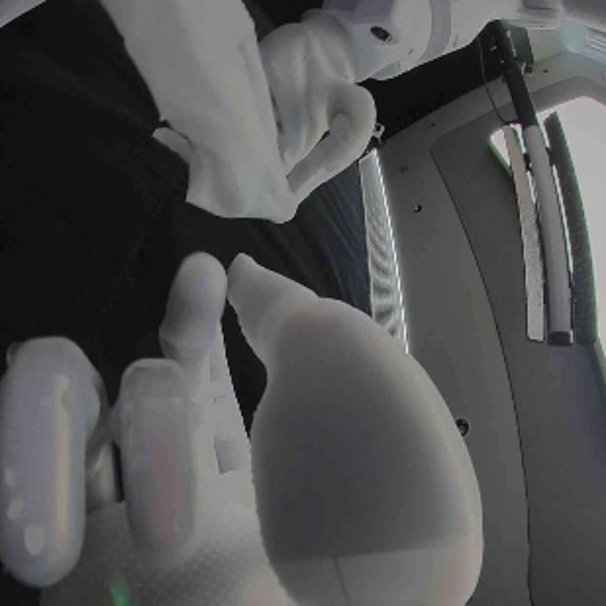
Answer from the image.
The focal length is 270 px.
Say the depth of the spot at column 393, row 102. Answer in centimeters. It's roughly 243.7cm from the lens.
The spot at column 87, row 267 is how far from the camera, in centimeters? 41.1cm from the camera.
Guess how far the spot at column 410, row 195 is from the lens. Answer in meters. Roughly 2.153m from the viewpoint.
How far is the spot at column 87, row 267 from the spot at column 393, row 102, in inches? I get 115.0in.
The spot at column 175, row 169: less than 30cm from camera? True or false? false
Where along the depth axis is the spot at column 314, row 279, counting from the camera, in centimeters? About 120.1cm.
